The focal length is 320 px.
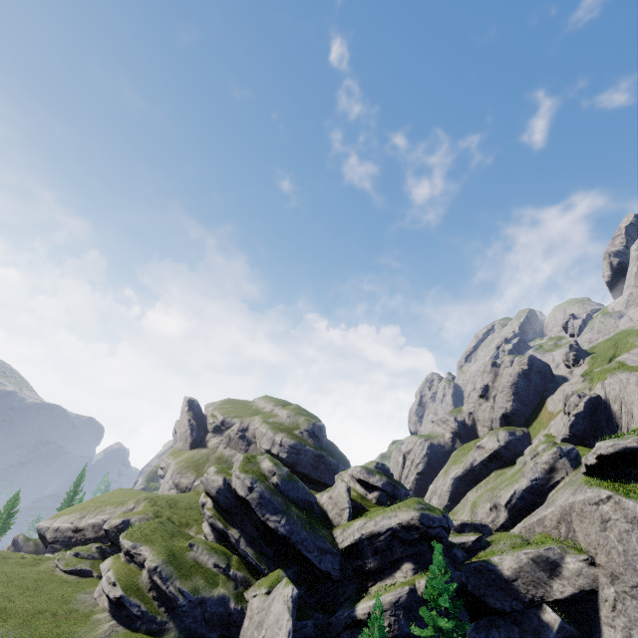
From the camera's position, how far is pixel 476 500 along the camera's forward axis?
1781 inches

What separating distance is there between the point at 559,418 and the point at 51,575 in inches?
3064

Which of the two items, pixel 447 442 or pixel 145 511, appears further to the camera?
pixel 447 442

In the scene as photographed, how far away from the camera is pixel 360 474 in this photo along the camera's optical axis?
4356 centimetres

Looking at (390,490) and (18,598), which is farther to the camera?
(390,490)

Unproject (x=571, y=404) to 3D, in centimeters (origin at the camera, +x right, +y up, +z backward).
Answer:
(4394, -1482, -5547)

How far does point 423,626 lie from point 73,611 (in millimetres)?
30220

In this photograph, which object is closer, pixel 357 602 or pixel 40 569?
pixel 357 602

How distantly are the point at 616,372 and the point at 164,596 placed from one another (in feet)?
244

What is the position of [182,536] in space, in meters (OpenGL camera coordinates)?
(-15.09, -24.15, -35.38)

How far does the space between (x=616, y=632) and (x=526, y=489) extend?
1718 centimetres

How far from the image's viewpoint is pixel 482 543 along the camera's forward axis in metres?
35.9

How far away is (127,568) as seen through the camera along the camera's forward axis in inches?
1191

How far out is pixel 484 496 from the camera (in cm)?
4528

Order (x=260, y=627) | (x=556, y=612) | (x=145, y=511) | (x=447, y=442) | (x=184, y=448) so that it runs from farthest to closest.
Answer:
(x=447, y=442) > (x=184, y=448) > (x=145, y=511) > (x=556, y=612) > (x=260, y=627)

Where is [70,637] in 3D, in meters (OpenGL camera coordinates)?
(-19.22, -24.62, -24.66)

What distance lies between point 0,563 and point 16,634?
15.0 m

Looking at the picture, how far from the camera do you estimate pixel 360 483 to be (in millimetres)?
43406

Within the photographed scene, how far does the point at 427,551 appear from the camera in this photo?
101 ft

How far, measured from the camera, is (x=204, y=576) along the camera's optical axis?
3048 cm

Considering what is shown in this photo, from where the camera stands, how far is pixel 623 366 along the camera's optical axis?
58812 mm

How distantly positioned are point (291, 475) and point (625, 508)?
32.5m

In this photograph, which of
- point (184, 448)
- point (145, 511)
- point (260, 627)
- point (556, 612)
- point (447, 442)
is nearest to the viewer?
point (260, 627)
